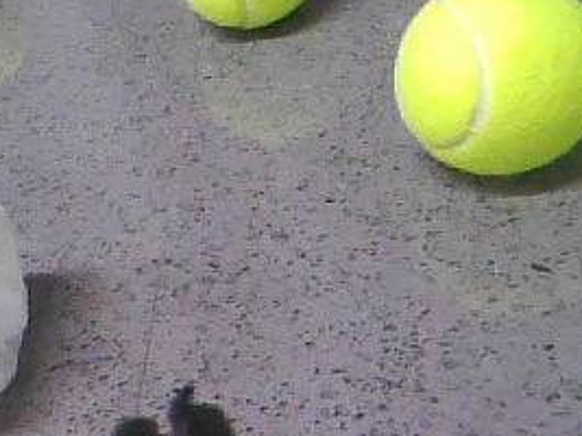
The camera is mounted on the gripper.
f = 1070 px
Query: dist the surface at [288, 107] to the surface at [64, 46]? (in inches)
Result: 5.5 inches.
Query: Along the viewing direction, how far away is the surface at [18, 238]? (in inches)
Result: 15.5 inches.
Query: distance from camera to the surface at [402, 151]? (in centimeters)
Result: 39.6 centimeters.
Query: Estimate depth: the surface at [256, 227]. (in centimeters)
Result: 37.6 centimeters.
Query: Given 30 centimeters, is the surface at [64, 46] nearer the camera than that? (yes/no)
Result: No.
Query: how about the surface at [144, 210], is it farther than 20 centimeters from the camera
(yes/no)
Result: Yes.
